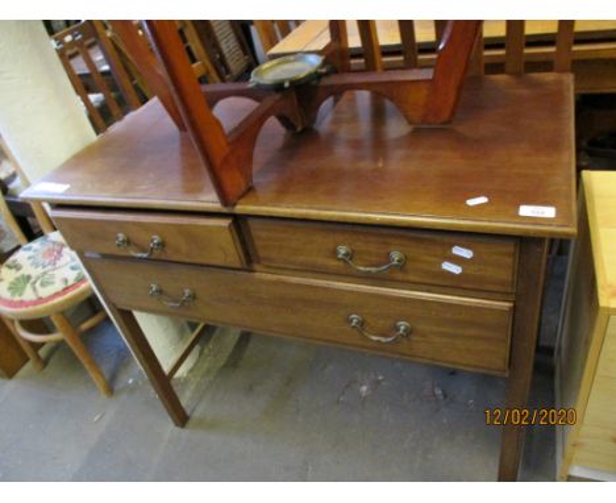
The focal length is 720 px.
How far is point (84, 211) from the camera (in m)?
1.459
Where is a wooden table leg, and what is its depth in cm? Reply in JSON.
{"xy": [523, 346], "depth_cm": 128.4}
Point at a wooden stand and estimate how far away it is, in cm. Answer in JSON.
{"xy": [291, 103], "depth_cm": 140.4}
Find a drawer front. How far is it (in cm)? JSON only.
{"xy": [319, 310], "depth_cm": 141.4}
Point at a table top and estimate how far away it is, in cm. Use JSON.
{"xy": [359, 165], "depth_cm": 132.1}
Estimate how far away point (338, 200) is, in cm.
124.1
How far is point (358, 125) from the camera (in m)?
1.446
